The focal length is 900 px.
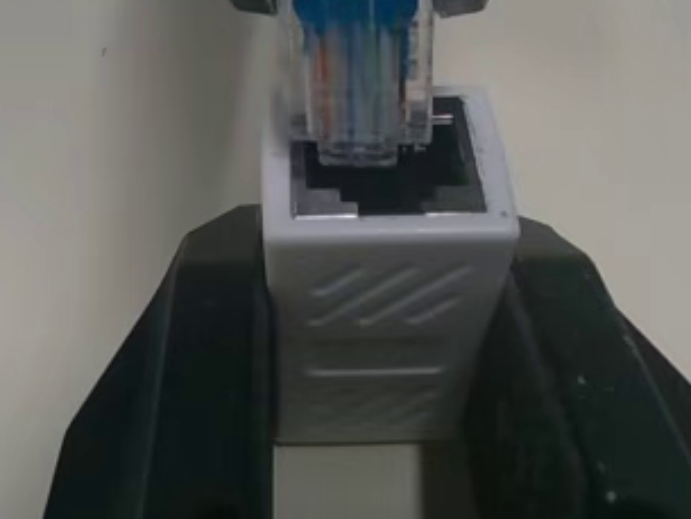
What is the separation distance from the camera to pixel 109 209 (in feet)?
0.373

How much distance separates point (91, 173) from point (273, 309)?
5.1 centimetres

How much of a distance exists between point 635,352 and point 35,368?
0.065 metres

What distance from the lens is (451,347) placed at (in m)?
0.082

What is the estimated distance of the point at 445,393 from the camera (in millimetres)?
87

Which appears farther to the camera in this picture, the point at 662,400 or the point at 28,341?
the point at 28,341

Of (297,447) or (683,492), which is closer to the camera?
(683,492)

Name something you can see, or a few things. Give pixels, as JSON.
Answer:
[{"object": "clear plug", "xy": [354, 66]}]

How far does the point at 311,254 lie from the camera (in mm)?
72

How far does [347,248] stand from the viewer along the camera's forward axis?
71 millimetres

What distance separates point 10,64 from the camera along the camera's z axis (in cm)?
12.7

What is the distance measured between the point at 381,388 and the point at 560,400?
2.3 centimetres

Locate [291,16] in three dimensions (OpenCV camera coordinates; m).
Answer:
(-0.004, -0.019, 0.069)

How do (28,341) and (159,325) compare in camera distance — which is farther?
(28,341)

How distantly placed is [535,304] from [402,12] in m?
0.026

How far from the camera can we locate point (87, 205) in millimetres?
114

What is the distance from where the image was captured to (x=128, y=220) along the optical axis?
0.113m

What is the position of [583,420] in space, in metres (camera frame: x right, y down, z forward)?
(0.017, 0.011, 0.065)
